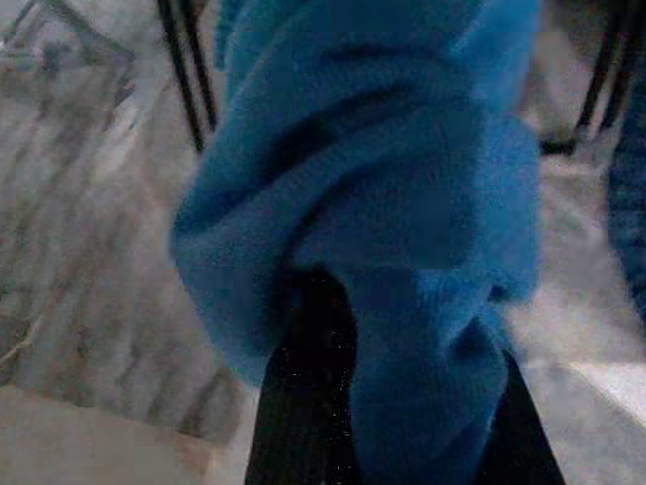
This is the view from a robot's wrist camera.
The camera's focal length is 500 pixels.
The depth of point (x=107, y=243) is 30.2 inches.
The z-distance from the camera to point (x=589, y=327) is 26.9 inches.
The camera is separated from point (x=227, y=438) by 24.9 inches.
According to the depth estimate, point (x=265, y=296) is 2.9 inches from the camera.
